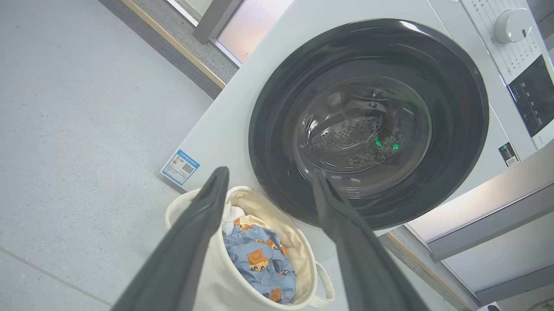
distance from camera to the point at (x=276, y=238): 23.1 inches.
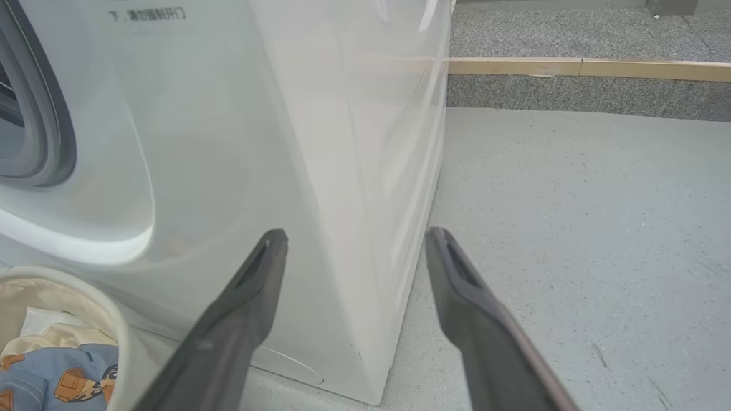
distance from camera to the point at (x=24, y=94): 7.0 inches.
